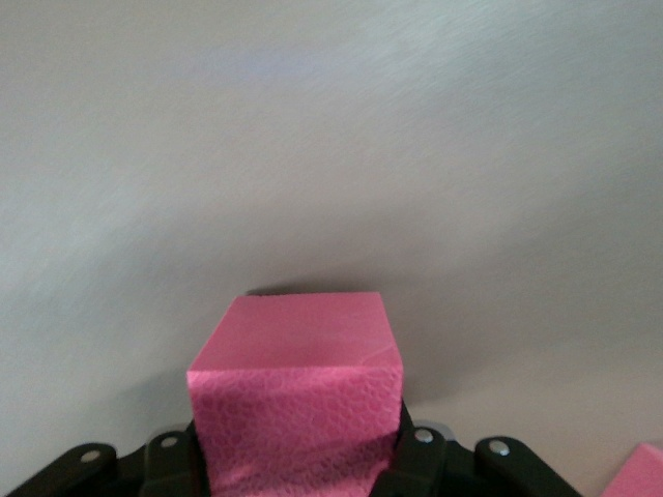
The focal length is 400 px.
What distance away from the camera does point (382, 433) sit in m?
0.112

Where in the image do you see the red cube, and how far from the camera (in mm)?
[294, 406], 108 mm

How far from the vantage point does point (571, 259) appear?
16.2cm

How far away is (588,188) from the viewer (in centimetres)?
15.5

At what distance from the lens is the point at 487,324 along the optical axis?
0.169m

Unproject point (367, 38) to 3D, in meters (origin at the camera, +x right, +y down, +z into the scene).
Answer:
(0.012, -0.076, 0.143)

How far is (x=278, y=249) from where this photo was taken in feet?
0.533

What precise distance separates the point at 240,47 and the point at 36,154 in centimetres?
9.0

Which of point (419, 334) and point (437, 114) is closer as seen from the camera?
point (437, 114)

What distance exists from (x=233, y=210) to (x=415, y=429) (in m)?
0.102

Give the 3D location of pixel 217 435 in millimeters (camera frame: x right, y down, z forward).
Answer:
(-32, 51, 110)

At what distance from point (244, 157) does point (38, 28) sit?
8.6cm

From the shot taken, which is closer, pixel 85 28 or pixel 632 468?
pixel 85 28

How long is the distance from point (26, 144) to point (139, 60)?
0.184 ft

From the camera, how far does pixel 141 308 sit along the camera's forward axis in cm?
16.9

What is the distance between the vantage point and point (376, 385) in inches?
4.25

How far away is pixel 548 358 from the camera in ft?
0.565
